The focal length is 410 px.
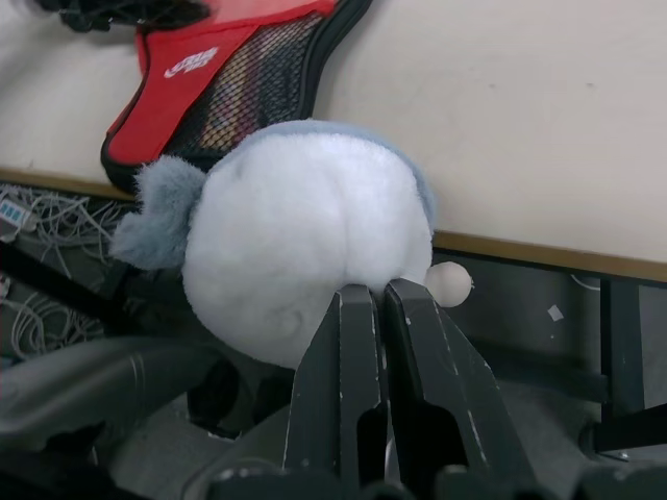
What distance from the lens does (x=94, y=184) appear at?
10.03 inches

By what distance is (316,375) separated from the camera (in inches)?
2.55

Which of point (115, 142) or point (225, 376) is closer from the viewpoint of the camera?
point (115, 142)

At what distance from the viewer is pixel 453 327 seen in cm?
7.5

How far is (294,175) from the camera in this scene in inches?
3.92

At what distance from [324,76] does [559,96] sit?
5.20 inches

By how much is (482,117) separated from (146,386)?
422 millimetres

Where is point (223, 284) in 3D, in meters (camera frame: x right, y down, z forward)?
(-0.026, 0.009, 0.104)

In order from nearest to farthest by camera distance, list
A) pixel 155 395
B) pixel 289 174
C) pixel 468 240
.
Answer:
pixel 289 174
pixel 468 240
pixel 155 395

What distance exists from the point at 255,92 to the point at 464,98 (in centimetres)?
11.5

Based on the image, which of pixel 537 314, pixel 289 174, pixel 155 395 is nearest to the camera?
pixel 289 174

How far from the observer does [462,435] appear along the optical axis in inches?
2.19

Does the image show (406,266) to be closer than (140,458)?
Yes

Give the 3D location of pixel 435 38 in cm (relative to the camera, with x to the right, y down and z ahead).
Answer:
(6.6, -13.1, 25.3)

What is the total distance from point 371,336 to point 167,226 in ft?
0.23

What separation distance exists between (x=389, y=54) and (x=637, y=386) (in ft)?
2.51

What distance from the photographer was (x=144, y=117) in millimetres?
237

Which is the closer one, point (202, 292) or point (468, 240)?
point (202, 292)

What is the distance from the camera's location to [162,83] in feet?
0.82

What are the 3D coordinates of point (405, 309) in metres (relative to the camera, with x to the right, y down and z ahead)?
(0.015, 0.011, 0.078)

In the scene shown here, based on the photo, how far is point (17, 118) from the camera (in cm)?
29.1

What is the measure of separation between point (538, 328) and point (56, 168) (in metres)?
0.88

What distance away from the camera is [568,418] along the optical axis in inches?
31.78
